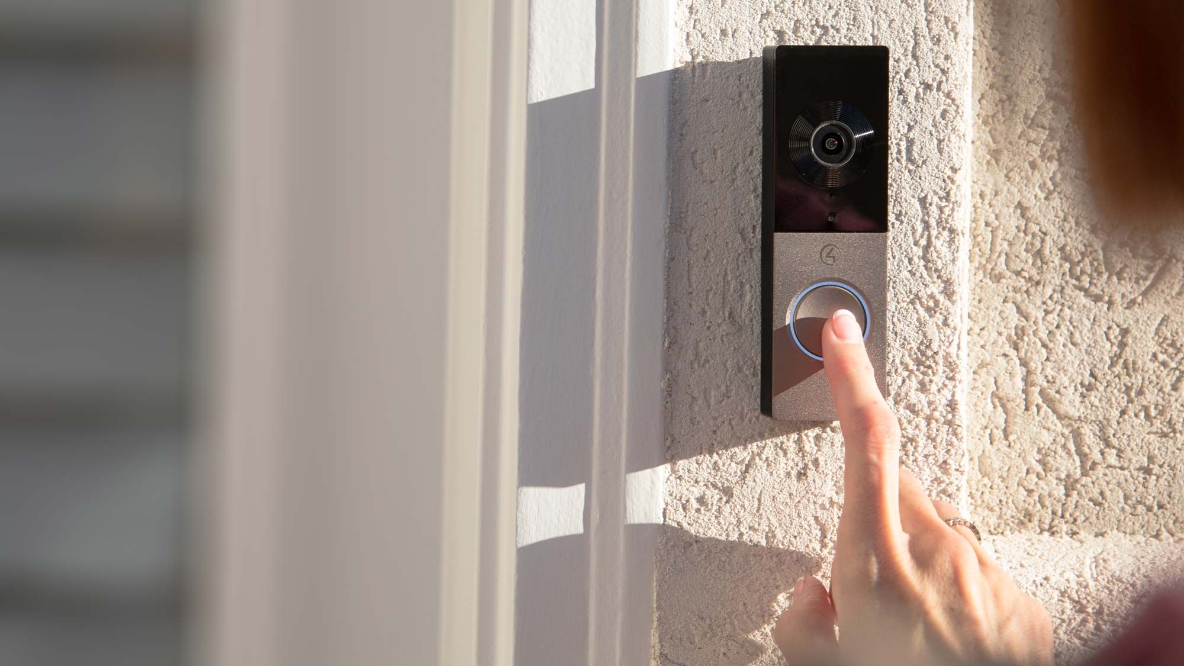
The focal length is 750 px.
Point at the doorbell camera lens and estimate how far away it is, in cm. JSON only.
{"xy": [831, 144], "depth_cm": 25.7}
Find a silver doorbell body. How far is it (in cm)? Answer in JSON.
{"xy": [820, 217], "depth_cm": 25.8}
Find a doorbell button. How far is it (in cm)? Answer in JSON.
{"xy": [820, 312], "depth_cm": 26.1}
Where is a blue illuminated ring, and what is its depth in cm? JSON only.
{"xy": [811, 289], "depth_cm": 26.0}
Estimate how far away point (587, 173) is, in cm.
26.8
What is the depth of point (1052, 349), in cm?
28.2
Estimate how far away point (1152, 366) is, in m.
0.278
